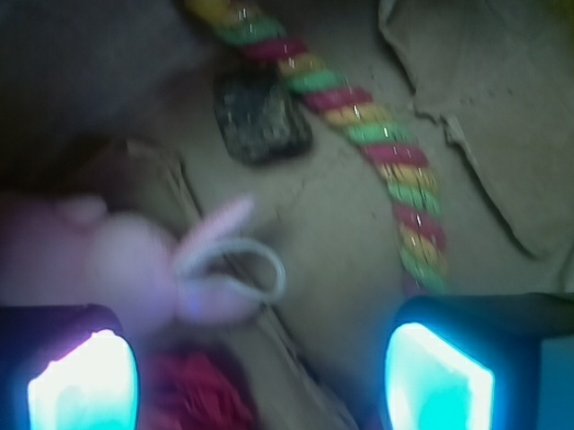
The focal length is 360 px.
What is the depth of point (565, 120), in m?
0.15
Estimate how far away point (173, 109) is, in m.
0.15
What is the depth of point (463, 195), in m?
0.15
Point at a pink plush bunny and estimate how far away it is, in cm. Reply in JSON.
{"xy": [99, 258], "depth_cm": 10.7}
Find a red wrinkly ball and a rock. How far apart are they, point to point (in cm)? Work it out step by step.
Red wrinkly ball: pixel (203, 406), depth ≈ 12.1 cm
Rock: pixel (261, 121), depth ≈ 12.7 cm
Difference in the image plane ≈ 10.0 cm
Depth difference = 12.7 - 12.1 = 0.6 cm
Distance = √(difference in the image plane² + depth difference²) = √(10.0² + 0.6²) = 10.0 cm
